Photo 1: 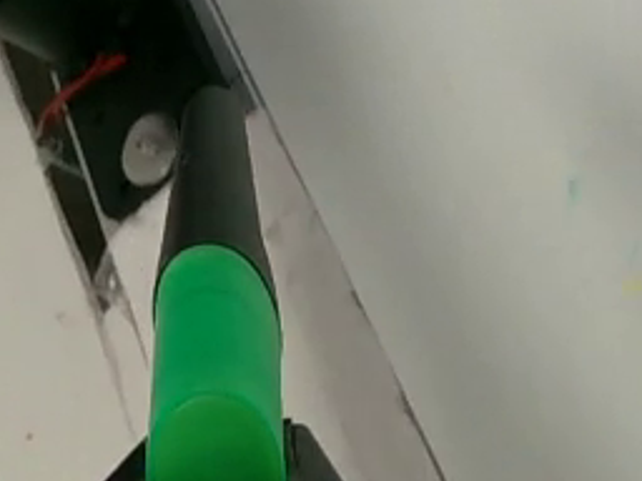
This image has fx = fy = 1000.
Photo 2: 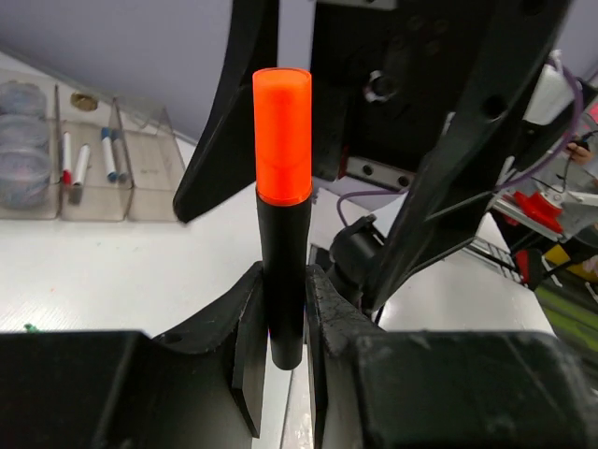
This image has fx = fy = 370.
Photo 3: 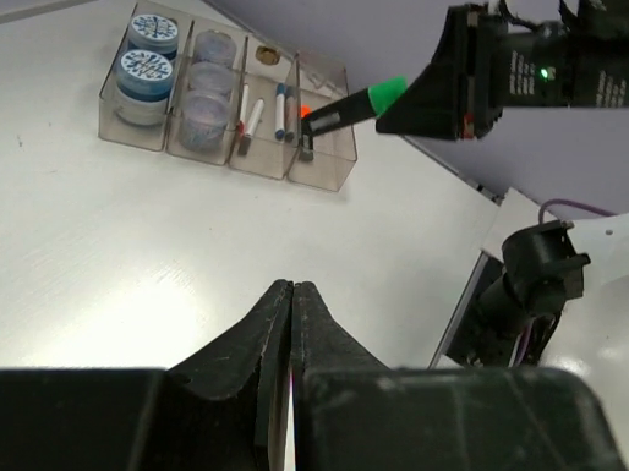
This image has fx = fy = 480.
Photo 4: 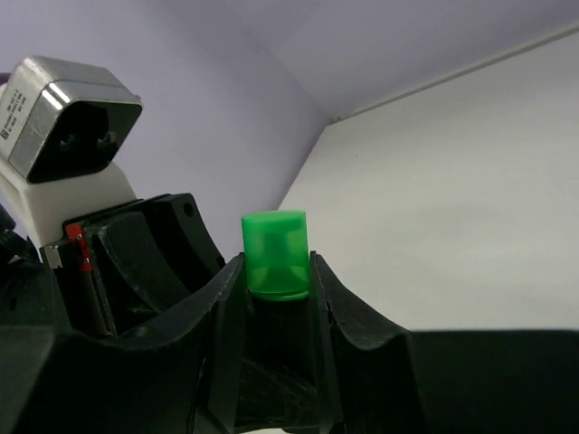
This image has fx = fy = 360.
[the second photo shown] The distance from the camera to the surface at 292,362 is 4.5 centimeters.
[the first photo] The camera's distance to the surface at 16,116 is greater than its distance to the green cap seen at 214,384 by 35.4 centimeters.
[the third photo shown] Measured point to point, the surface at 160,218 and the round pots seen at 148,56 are 20.7 centimeters apart.
